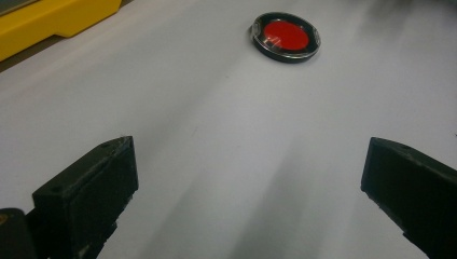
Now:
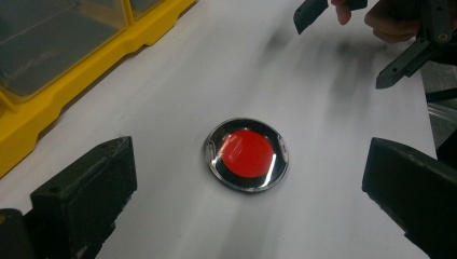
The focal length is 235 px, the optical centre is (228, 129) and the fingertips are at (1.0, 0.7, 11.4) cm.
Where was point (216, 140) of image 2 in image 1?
[260, 23]
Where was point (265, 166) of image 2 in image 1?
[300, 45]
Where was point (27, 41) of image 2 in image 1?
out of view
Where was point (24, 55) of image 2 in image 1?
out of view
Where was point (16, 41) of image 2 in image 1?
out of view
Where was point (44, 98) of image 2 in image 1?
out of view
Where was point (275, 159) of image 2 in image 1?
[309, 41]
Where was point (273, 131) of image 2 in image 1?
[309, 24]
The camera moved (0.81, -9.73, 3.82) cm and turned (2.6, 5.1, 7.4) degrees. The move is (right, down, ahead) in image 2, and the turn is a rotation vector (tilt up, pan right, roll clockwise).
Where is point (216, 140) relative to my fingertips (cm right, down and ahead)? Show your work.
In image 1: (260, 23)
Lens distortion: small
Without the rotation = (260, 23) rotated by (-2.6, -5.1, -7.4) degrees = (226, 34)
Shift in y = 34 - 140 = -106 px
Pixels from centre = 34 - 129 = -95 px
Depth = (focal length × move down - pixels from centre × move ahead) / shift = (235 × (-9.73) - (-95) × 3.82) / (-106) = (-2286.55 - (-362.9)) / (-106) = -1923.65 / (-106) = 18.1 cm
Right of the camera = (x - centre x) × depth / focal length = (216 - 228) × 18.1 / 235 = -0.9 cm
Down from the camera = (y - centre y) × depth / focal length = (140 - 129) × 18.1 / 235 = 0.8 cm
From the fingertips = (right, down, depth) - fingertips = (-0.9, 0.8, 18.1) - (1.0, 0.7, 11.4) = (-1.9, 0.1, 6.7) cm
Would the fingertips close on that exact spot? no
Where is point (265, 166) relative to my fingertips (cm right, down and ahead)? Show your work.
In image 1: (300, 45)
Lens distortion: small
Without the rotation = (300, 45) rotated by (-2.6, -5.1, -7.4) degrees = (267, 52)
Shift in y = 52 - 166 = -114 px
Pixels from centre = 52 - 129 = -77 px
Depth = (focal length × move down - pixels from centre × move ahead) / shift = (235 × (-9.73) - (-77) × 3.82) / (-114) = (-2286.55 - (-294.14)) / (-114) = -1992.41 / (-114) = 17.5 cm
Right of the camera = (x - centre x) × depth / focal length = (265 - 228) × 17.5 / 235 = 2.8 cm
Down from the camera = (y - centre y) × depth / focal length = (166 - 129) × 17.5 / 235 = 2.8 cm
From the fingertips = (right, down, depth) - fingertips = (2.8, 2.8, 17.5) - (1.0, 0.7, 11.4) = (1.8, 2.1, 6.1) cm
Would the fingertips close on that exact spot? no
